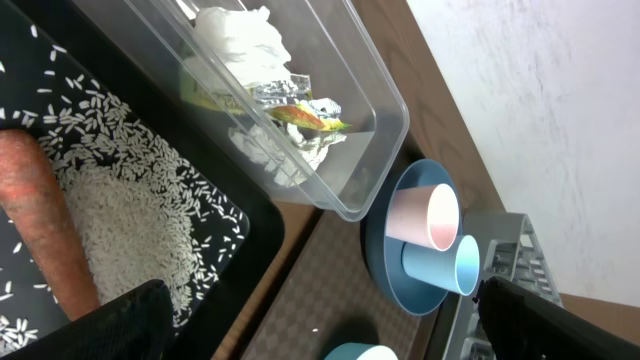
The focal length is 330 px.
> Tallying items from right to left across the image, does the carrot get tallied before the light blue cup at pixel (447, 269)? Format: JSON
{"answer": "no"}
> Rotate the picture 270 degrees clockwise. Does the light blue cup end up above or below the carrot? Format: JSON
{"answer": "above"}
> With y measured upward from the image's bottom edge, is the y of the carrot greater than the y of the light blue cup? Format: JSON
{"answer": "yes"}
